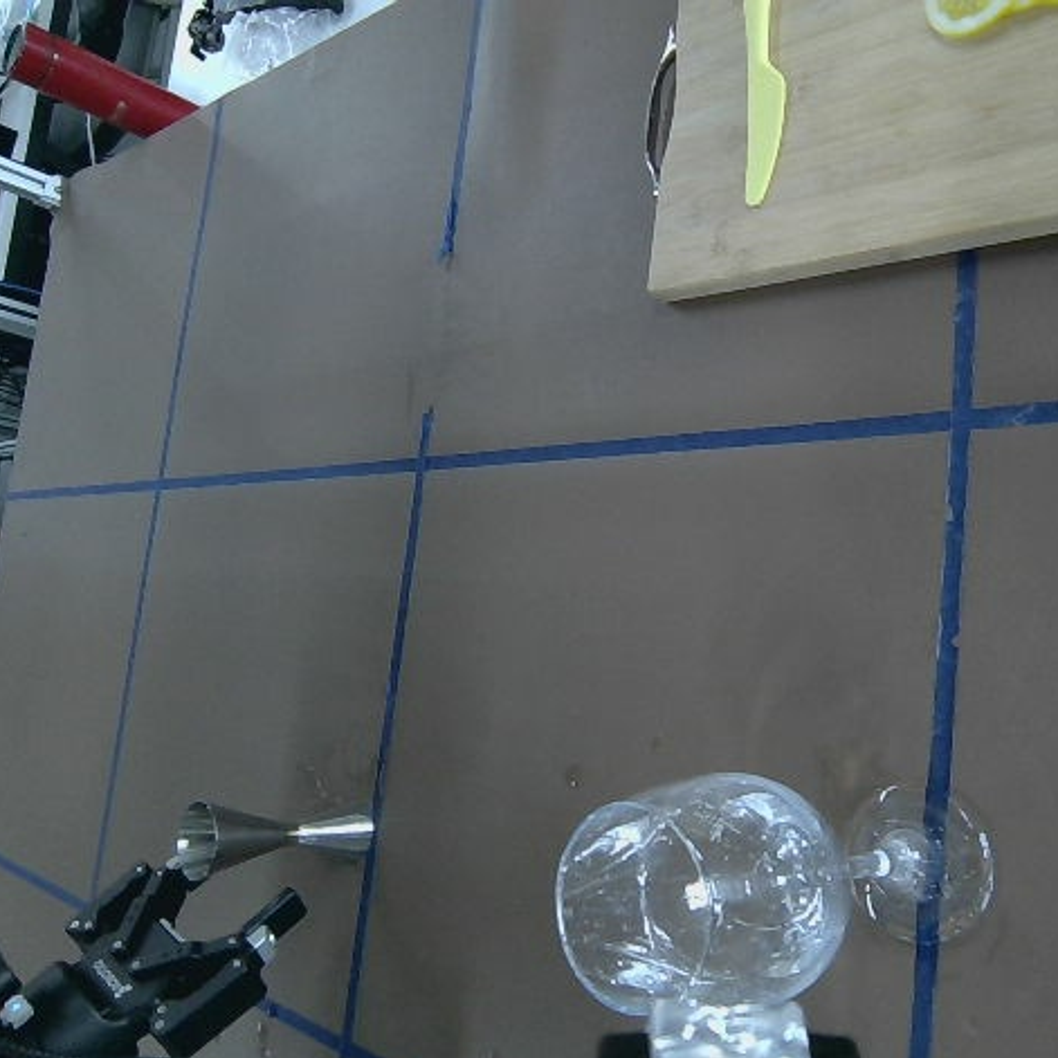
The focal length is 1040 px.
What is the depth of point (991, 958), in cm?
43.6
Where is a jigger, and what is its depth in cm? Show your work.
Position in the image: (221, 836)
Edge pixels: (176, 842), (371, 842)
Apparent size = 371 - 176 = 195 px
Real size ≈ 12.5 cm
Depth = focal length * real size / apparent size = 1040 * 12.5 / 195 = 66.7 cm
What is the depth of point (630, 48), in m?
0.67
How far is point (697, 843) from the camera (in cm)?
31.9
